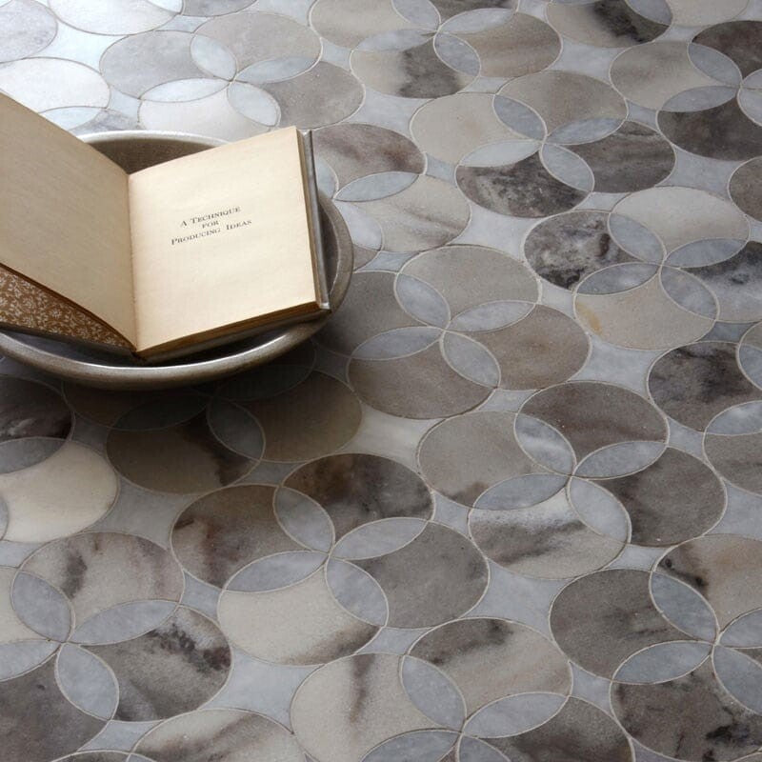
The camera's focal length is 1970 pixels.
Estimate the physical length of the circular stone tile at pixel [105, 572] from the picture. The estimate for the length of the circular stone tile at pixel [105, 572] is 0.12 metres.
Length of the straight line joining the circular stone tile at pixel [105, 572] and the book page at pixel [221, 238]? Measured in 3D, the distance from the circular stone tile at pixel [105, 572] to the book page at pixel [221, 238] is 0.29 metres.
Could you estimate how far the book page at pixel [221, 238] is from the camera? Judging by eye, the book page at pixel [221, 238] is 1.55 metres from the camera.
